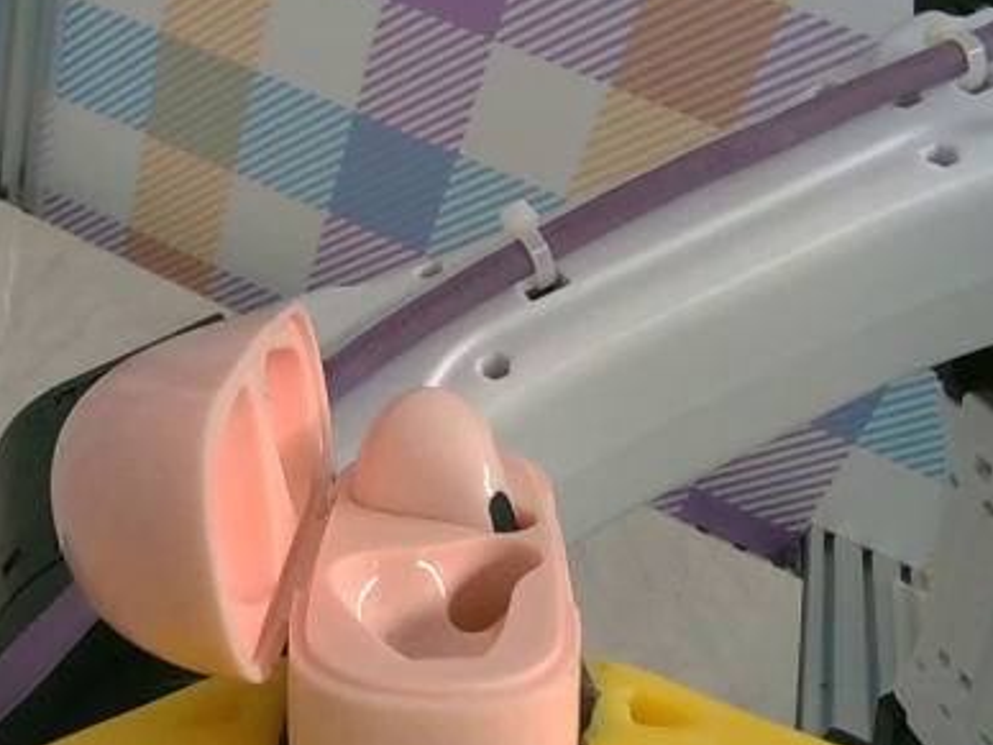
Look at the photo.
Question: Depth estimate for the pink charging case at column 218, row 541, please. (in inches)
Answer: Around 2.5 in.

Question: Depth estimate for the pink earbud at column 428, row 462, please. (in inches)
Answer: Around 3.4 in.

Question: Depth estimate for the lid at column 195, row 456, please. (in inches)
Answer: Around 2.5 in.

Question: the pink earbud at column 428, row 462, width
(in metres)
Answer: The pink earbud at column 428, row 462: about 0.012 m.

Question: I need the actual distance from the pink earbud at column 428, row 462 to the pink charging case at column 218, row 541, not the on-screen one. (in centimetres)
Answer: 2.6 cm

